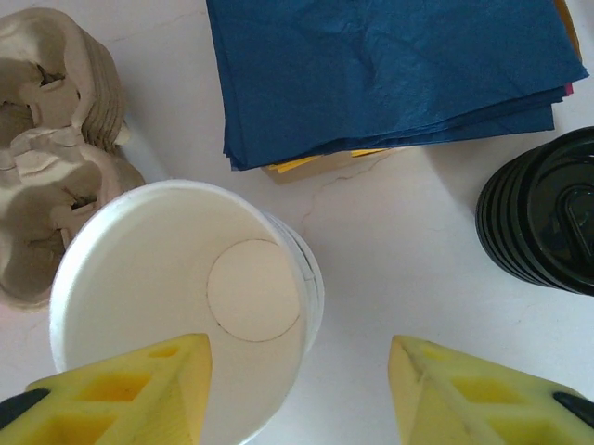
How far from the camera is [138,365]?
73 millimetres

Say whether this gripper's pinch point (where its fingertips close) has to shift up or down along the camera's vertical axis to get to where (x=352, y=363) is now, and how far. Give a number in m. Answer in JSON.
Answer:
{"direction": "down", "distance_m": 0.073}

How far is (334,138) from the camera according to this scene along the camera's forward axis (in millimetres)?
216

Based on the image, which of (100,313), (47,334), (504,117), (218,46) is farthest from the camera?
(47,334)

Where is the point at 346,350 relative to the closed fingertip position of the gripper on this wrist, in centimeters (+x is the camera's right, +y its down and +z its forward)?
(3.7, 6.3, 18.1)

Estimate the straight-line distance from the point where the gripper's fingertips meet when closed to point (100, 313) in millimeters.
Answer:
87

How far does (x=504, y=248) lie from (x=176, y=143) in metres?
0.263

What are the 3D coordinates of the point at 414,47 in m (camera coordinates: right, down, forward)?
(0.074, -0.108, 0.223)

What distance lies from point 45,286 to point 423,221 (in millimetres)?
273

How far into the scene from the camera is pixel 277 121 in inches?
8.99

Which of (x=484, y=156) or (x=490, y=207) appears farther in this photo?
(x=484, y=156)

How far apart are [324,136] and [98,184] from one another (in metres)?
0.169

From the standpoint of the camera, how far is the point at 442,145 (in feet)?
0.910

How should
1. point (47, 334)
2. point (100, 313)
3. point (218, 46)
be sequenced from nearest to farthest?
1. point (100, 313)
2. point (218, 46)
3. point (47, 334)

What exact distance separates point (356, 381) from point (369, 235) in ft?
0.359

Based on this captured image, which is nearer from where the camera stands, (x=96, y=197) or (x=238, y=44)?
(x=238, y=44)

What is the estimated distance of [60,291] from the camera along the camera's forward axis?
121 mm

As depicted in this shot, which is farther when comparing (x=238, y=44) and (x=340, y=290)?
(x=340, y=290)

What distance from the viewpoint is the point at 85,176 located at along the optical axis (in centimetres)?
25.7

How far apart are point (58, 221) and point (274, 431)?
0.231 meters

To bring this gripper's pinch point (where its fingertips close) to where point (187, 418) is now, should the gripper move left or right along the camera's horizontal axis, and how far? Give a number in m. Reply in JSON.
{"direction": "left", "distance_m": 0.024}

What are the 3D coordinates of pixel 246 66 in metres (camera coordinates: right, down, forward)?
(-0.032, -0.104, 0.241)

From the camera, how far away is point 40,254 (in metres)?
0.261

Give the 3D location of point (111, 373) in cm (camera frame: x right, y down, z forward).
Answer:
(-3.6, 3.0, 7.1)

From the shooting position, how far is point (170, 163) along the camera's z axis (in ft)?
1.033

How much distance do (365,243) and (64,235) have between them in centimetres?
22.8

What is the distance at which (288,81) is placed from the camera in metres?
0.233
